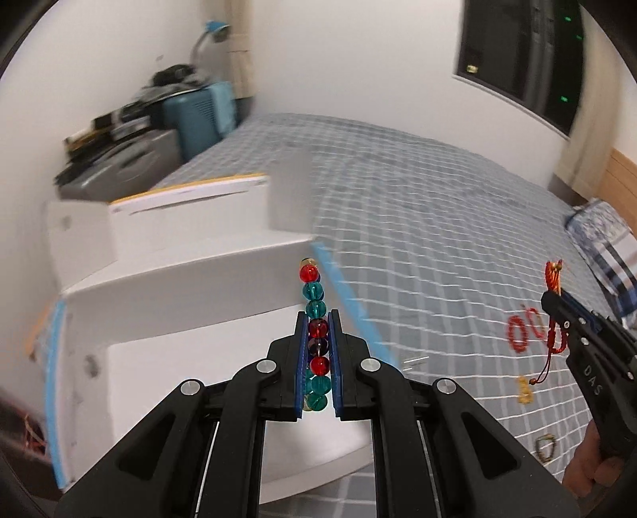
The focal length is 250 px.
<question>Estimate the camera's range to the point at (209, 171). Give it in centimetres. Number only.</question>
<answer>67.3</answer>
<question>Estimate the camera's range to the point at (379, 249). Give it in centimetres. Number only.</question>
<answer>47.0</answer>
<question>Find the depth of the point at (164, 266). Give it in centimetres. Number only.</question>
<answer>22.5</answer>
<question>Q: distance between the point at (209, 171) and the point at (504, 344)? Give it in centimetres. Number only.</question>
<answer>86.2</answer>
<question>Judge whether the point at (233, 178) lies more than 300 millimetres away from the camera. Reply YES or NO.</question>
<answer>YES</answer>
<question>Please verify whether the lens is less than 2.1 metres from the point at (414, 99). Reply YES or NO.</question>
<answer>YES</answer>
